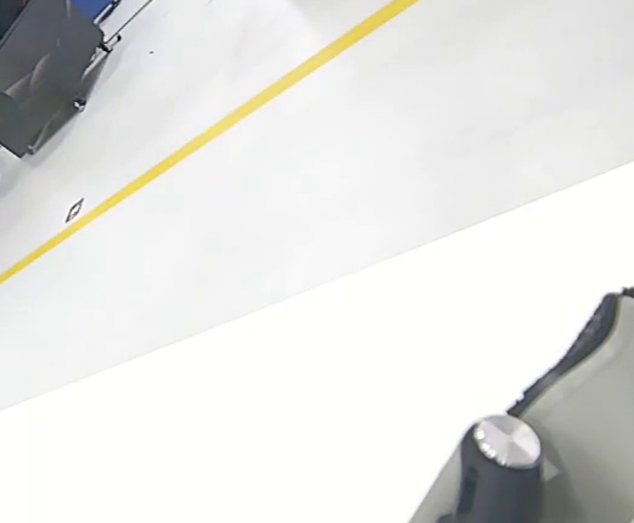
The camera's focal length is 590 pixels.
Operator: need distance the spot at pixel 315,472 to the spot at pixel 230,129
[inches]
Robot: 74.1 in
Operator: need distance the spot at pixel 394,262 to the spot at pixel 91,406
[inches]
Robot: 11.4 in
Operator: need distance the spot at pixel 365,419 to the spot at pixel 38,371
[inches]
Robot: 76.0 in
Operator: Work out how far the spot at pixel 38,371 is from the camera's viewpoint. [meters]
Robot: 1.918 m
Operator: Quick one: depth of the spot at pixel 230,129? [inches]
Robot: 81.2 in
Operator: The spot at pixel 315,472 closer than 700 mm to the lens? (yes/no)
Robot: Yes
